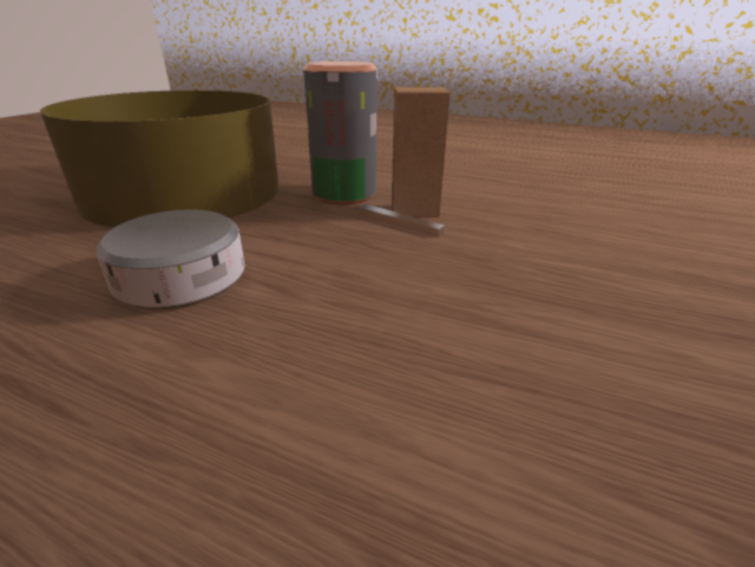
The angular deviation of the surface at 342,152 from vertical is 0°.
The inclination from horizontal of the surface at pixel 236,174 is 89°.
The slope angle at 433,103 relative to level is 90°.
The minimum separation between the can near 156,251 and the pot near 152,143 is 52 mm.
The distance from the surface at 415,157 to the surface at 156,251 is 218 mm.
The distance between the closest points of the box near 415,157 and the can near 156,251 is 145 mm.
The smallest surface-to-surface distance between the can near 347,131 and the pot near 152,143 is 37 mm.
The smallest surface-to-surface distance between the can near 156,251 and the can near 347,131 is 126 mm.
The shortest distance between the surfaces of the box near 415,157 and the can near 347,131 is 23 mm.
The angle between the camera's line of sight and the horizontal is 31°.
